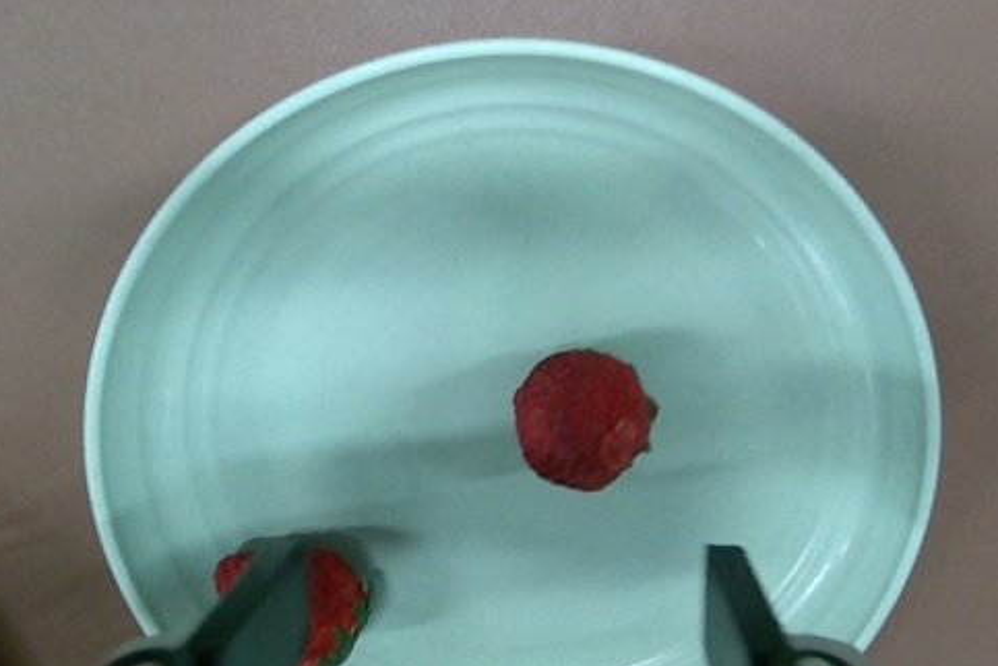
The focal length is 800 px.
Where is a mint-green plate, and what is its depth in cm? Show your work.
Position in the image: (757, 240)
Endpoints: (87, 399), (939, 399)
Size in the image = 939 − 87 = 852 px
True size ≈ 19.3 cm
Distance from the camera = focal length × true size ÷ size in the image = 800 × 19.3 ÷ 852 = 18.1 cm
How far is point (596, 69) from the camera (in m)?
0.168
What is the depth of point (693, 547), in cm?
21.3
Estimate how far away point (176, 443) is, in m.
0.195
